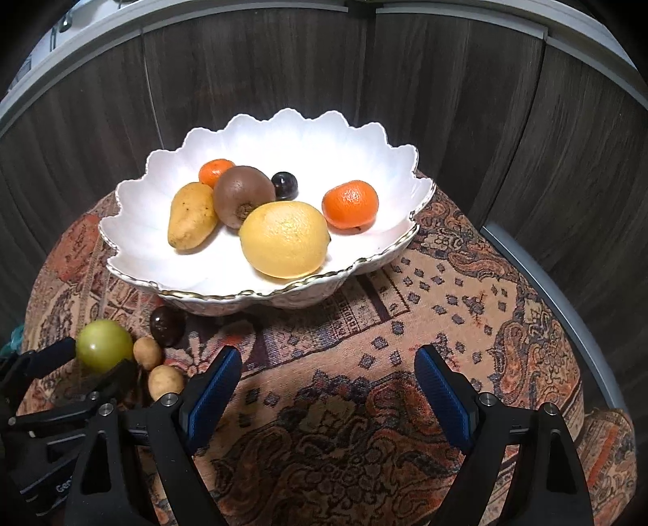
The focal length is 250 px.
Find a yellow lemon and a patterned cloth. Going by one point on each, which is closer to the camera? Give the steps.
Yellow lemon: at (284, 236), depth ≈ 14.6 cm
Patterned cloth: at (329, 433), depth ≈ 12.3 cm
Comparison: 12.3 < 14.6
Closer: patterned cloth
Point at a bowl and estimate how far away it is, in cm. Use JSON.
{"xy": [325, 152], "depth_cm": 26.9}
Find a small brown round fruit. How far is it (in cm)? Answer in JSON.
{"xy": [165, 378], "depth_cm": 11.9}
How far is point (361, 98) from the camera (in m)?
0.470
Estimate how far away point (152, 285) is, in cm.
11.4
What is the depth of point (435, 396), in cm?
8.5
